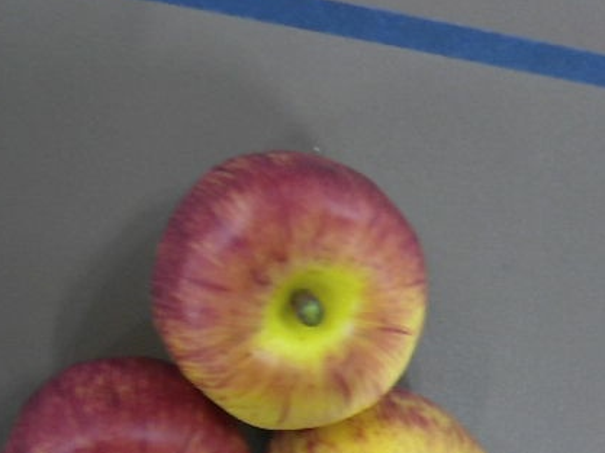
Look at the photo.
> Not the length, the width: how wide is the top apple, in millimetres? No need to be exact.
around 67 millimetres
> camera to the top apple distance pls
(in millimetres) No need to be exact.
around 153 millimetres
